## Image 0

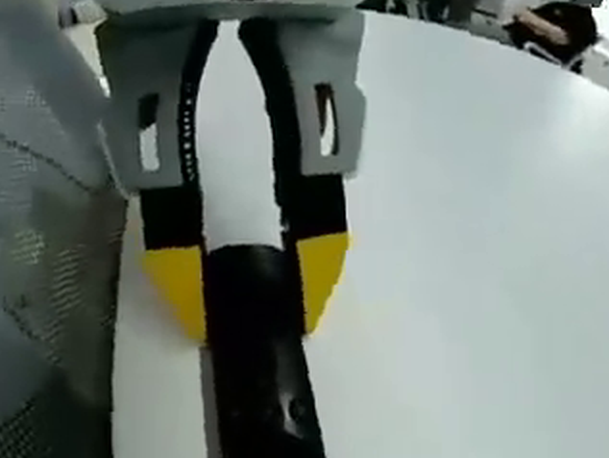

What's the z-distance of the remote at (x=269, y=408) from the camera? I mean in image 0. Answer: 13.0 centimeters.
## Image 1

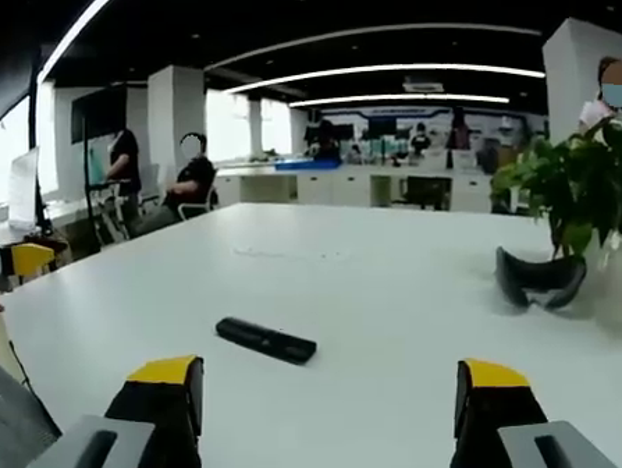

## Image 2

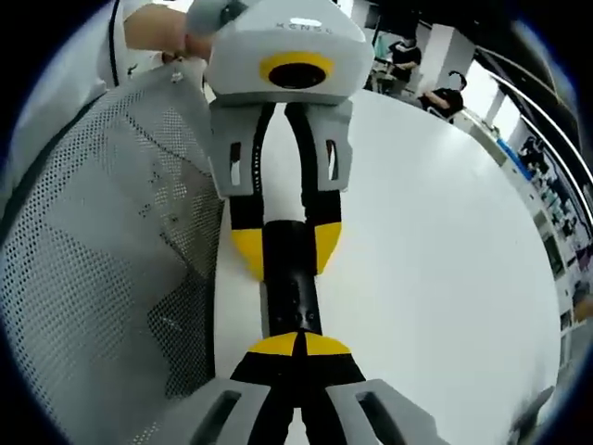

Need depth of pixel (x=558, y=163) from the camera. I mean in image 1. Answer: 35.7 centimeters.
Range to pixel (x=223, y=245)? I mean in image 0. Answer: 20.3 centimeters.
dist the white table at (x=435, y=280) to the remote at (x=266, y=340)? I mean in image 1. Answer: 33.5 centimeters.
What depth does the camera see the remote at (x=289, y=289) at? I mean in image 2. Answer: 14.0 centimeters.
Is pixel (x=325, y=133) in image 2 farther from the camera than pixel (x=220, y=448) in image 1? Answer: No.
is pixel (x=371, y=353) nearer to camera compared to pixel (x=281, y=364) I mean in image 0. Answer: No.
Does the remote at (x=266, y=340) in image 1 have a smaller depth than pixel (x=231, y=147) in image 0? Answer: No.
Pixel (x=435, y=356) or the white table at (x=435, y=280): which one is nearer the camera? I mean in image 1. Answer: Pixel (x=435, y=356).
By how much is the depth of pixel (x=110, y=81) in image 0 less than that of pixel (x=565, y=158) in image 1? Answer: 21.9 centimeters.
